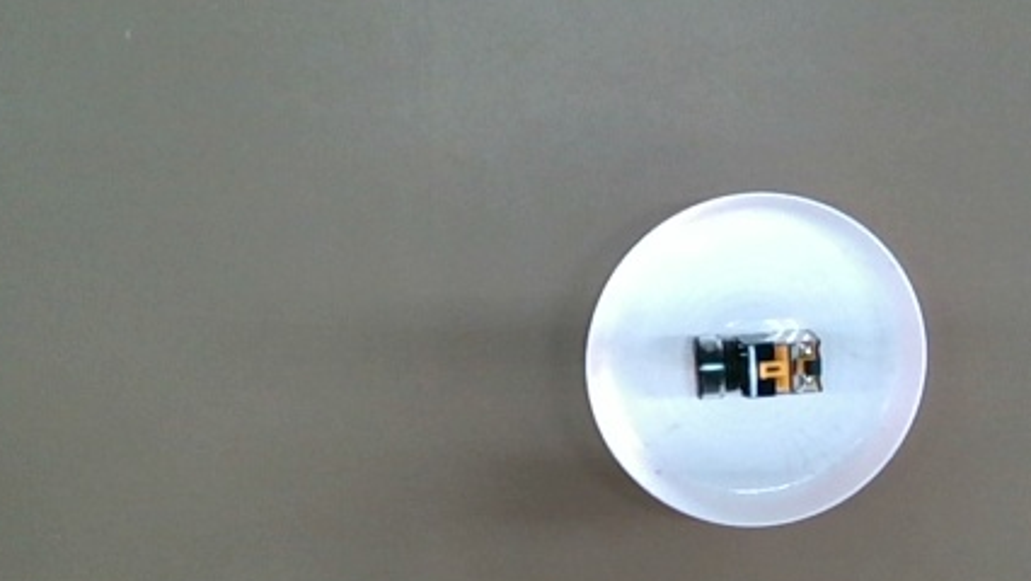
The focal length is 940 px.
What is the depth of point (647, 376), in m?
0.522
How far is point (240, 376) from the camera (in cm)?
52.5
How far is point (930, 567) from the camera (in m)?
0.550
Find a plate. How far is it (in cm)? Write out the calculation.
Pixel: (749, 262)
Edges: (586, 360), (925, 360)
Apparent size = 925 - 586 = 339 px
True size: about 18.6 cm
Distance = focal length * true size / apparent size = 940 * 18.6 / 339 = 51.6 cm
